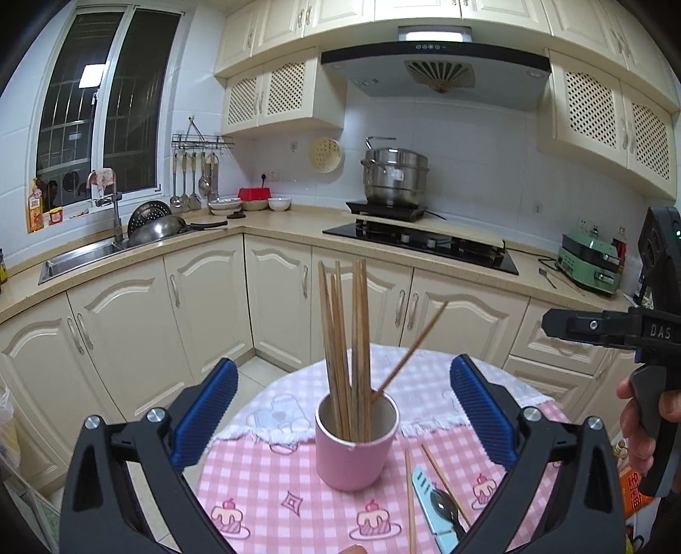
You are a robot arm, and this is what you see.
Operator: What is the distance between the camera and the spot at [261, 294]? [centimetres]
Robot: around 125.1 cm
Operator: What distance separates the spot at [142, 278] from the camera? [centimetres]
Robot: around 76.2 cm
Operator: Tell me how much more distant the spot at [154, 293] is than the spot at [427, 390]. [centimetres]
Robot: around 43.0 cm
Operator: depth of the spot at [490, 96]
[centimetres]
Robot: around 84.8 cm
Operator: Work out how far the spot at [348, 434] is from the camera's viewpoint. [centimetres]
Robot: around 23.9 cm
